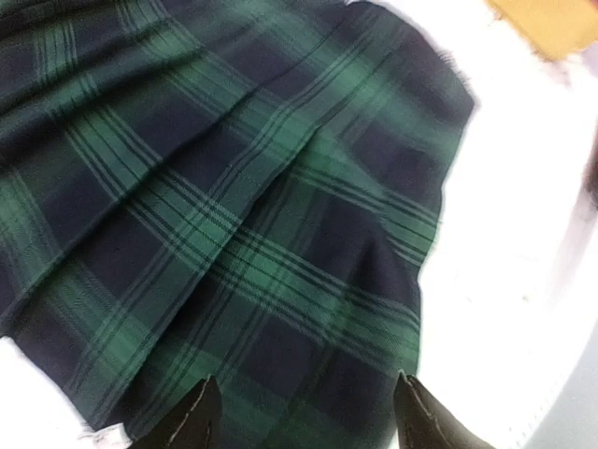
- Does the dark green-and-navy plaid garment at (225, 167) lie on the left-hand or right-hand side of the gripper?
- left
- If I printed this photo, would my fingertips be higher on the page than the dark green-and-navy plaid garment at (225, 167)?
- no
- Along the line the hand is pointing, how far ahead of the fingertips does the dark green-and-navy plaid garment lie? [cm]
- 12.8cm
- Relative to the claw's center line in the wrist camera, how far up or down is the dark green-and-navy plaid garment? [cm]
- 4.3cm up
